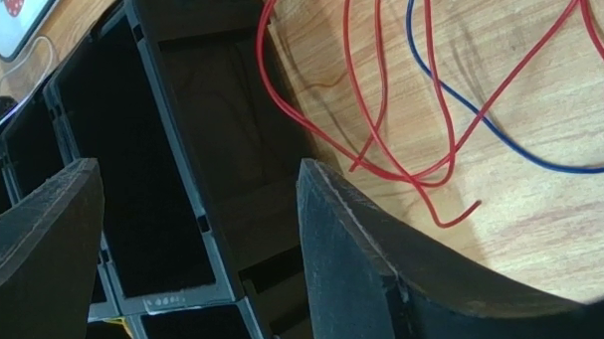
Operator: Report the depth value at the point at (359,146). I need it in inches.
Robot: around 12.4in
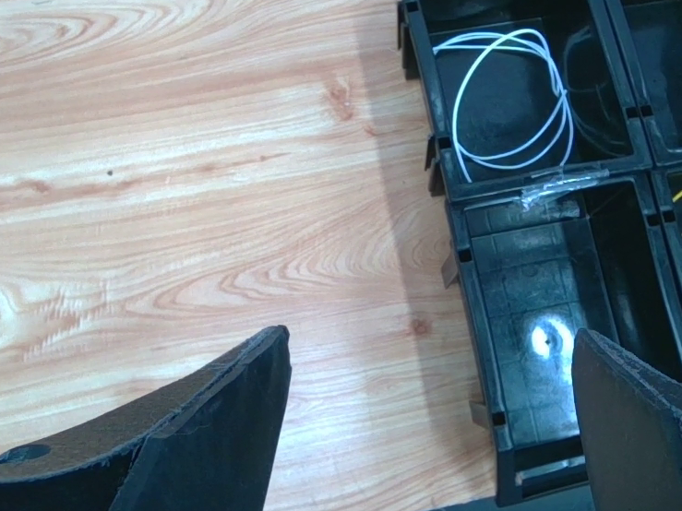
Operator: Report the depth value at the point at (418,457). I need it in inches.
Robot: around 14.9in
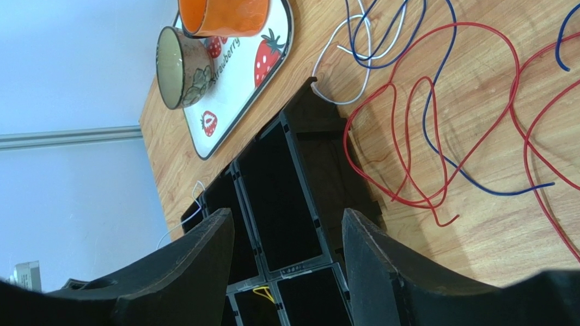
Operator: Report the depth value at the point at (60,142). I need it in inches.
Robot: around 36.9in
